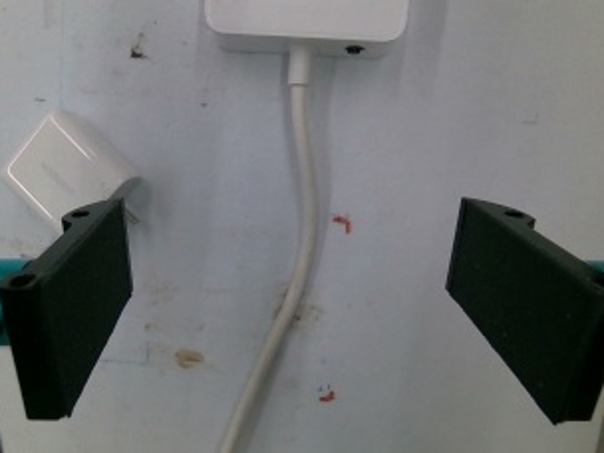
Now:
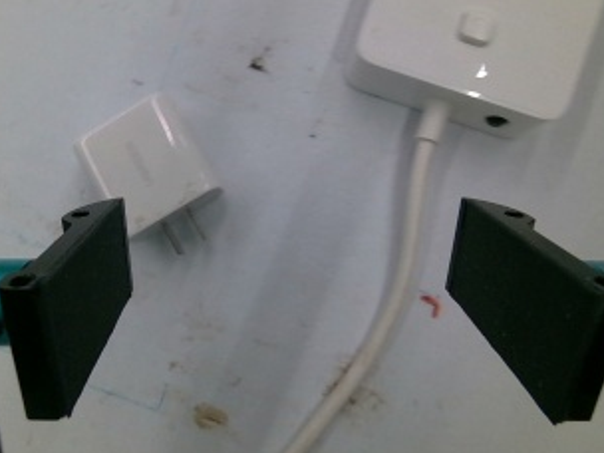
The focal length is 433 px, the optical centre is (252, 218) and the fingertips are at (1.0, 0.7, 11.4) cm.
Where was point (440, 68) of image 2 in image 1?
[285, 19]
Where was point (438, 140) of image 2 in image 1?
[307, 82]
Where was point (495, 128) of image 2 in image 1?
[358, 54]
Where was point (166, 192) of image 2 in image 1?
[87, 196]
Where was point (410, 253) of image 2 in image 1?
[310, 187]
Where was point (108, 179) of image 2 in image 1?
[38, 196]
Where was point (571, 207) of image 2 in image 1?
[447, 106]
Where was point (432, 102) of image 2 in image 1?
[293, 48]
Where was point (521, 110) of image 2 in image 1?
[368, 38]
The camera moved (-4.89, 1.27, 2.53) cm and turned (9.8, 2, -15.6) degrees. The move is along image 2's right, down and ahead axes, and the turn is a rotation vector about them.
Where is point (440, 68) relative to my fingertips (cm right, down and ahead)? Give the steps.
Same point in image 1: (285, 19)
Lens distortion: small
Corrected for the turn = (285, 19) rotated by (-9.8, -2, 15.6) degrees = (308, 116)
Disparity in x = 308 - 440 = -132 px
Pixels from centre = 308 - 252 = 56 px
Depth = (focal length * move right - pixels from centre * move ahead) / disparity = (433 * (-4.89) - 56 * 2.53) / (-132) = (-2117.37 - 141.68) / (-132) = -2259.05 / (-132) = 17.1 cm
Right of the camera = (x - centre x) * depth / focal length = (440 - 252) * 17.1 / 433 = 7.4 cm
Down from the camera = (y - centre y) * depth / focal length = (68 - 218) * 17.1 / 433 = -5.9 cm
From the fingertips = (right, down, depth) - fingertips = (7.4, -5.9, 17.1) - (1.0, 0.7, 11.4) = (6.4, -6.6, 5.7) cm
If I closed now, would that point be between the fingertips? no
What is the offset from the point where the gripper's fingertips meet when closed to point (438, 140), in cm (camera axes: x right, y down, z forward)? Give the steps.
Same point in image 1: (307, 82)
Lens distortion: small
Corrected for the turn = (307, 82) rotated by (-9.8, -2, 15.6) degrees = (314, 176)
Disparity in x = 314 - 438 = -124 px
Pixels from centre = 314 - 252 = 62 px
Depth = (focal length * move right - pixels from centre * move ahead) / disparity = (433 * (-4.89) - 62 * 2.53) / (-124) = (-2117.37 - 156.86) / (-124) = -2274.23 / (-124) = 18.3 cm
Right of the camera = (x - centre x) * depth / focal length = (438 - 252) * 18.3 / 433 = 7.9 cm
Down from the camera = (y - centre y) * depth / focal length = (140 - 218) * 18.3 / 433 = -3.3 cm
From the fingertips = (right, down, depth) - fingertips = (7.9, -3.3, 18.3) - (1.0, 0.7, 11.4) = (6.9, -4.0, 6.9) cm
If I closed now, would that point be between the fingertips? no
